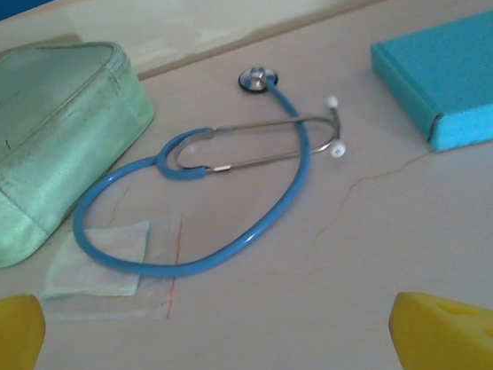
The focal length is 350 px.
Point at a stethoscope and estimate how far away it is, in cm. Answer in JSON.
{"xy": [257, 80], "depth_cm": 39.9}
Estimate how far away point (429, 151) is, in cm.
27.2
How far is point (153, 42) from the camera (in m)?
0.517
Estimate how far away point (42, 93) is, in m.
0.356
